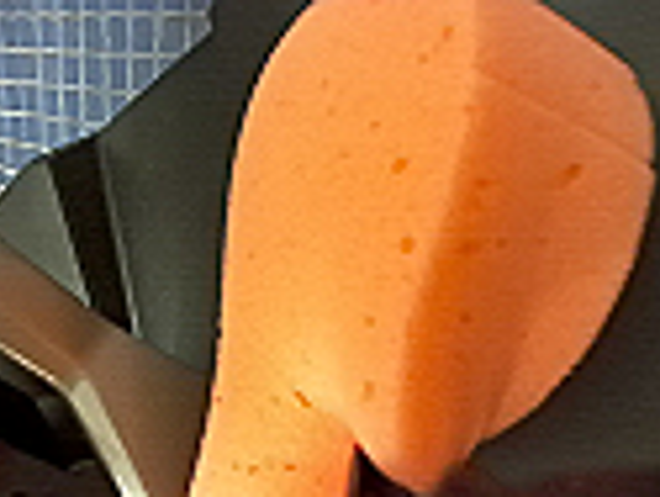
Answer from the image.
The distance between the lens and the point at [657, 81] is 172mm.
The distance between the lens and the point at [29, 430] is 177mm.
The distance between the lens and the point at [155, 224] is 357mm.
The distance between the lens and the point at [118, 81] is 673mm.
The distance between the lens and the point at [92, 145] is 397mm.
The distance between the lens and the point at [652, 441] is 183mm.
